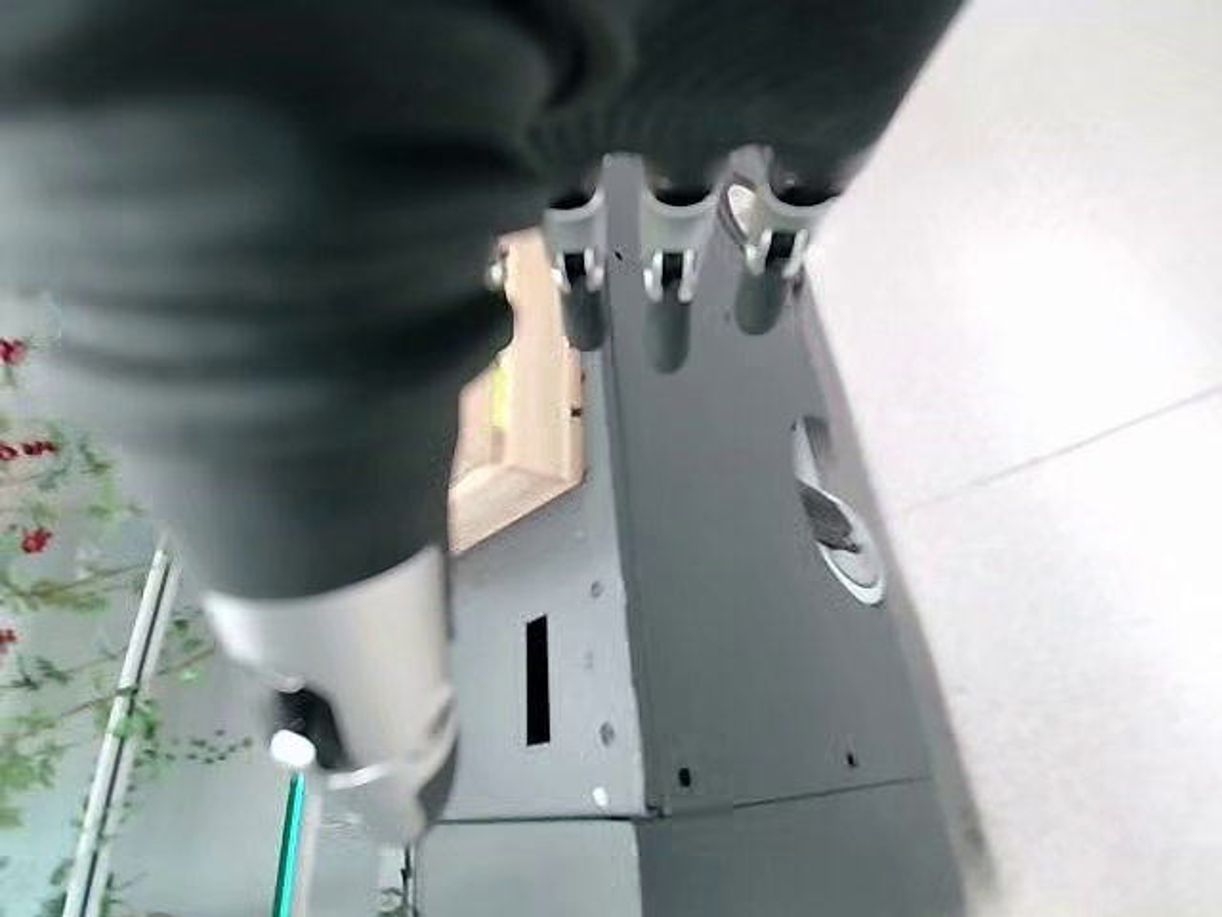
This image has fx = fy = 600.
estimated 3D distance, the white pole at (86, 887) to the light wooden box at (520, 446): 97.9 cm.
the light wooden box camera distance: 43.9 cm.
